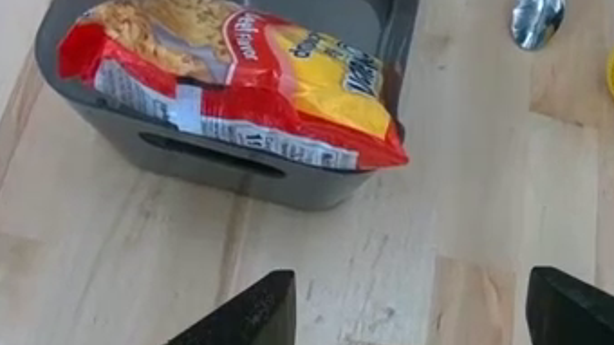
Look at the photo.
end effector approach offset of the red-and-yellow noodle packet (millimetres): 92
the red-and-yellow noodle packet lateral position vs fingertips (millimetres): left 44
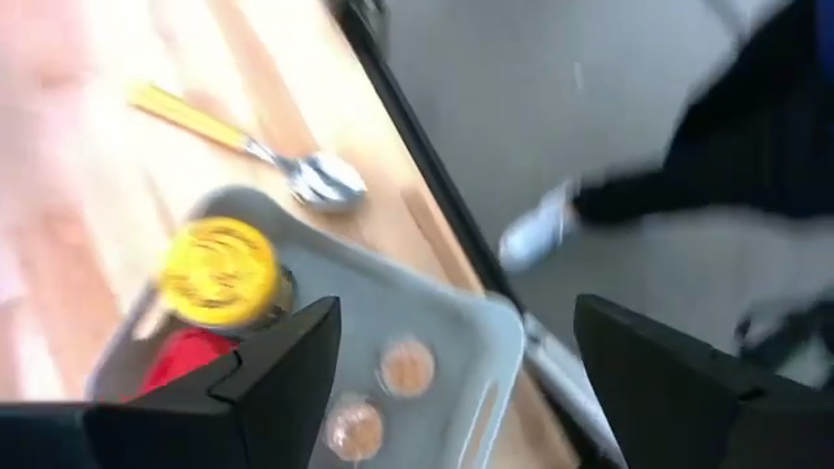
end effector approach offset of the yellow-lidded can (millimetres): 70
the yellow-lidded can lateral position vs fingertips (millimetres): left 96
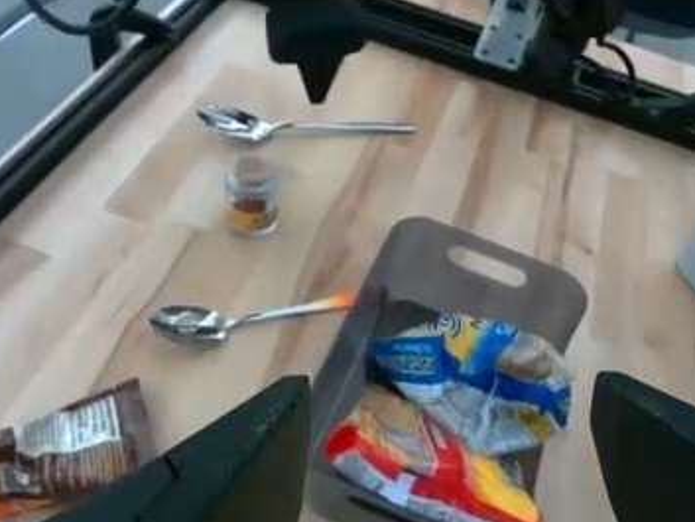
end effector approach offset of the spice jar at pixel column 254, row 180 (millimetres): 368
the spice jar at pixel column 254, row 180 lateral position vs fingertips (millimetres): left 116
